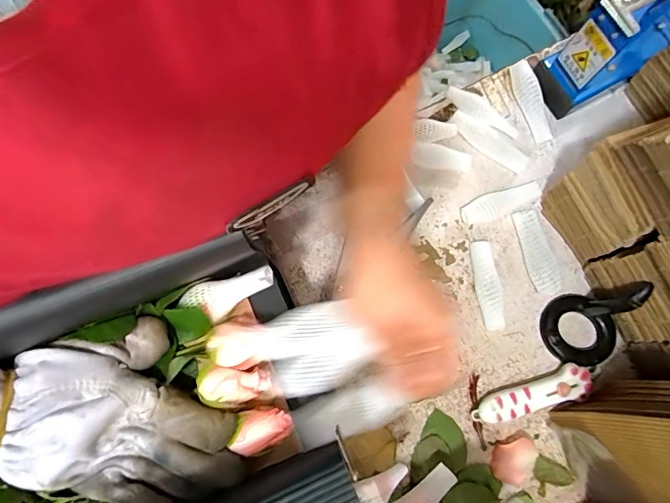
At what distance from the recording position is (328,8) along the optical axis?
131 millimetres

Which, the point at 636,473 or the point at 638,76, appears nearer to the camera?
the point at 636,473

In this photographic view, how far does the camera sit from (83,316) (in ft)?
0.89

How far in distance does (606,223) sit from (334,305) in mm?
262

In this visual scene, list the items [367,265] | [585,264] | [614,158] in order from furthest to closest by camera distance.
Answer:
[585,264] → [614,158] → [367,265]

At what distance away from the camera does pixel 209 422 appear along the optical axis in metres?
0.27

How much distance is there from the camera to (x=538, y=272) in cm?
41.4

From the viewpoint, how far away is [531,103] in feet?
1.52

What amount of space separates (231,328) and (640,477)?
33.3 centimetres

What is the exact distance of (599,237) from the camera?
0.39 metres

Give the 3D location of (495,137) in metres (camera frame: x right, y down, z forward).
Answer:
(0.172, -0.122, 0.452)

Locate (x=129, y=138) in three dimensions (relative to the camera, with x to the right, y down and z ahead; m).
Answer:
(-0.054, -0.030, 0.110)

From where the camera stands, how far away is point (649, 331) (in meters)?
0.37

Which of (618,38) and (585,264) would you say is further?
(585,264)

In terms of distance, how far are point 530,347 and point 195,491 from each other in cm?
32.5

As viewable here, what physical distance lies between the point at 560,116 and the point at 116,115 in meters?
0.48

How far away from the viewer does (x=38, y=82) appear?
0.297 feet

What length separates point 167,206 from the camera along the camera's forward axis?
5.73 inches

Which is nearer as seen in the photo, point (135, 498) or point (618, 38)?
point (135, 498)

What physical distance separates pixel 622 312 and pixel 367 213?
283mm

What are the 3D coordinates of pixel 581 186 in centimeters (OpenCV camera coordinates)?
(22.3, -5.8, 38.0)

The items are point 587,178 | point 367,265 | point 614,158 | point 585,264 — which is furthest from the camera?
point 585,264

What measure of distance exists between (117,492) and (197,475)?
0.06 metres
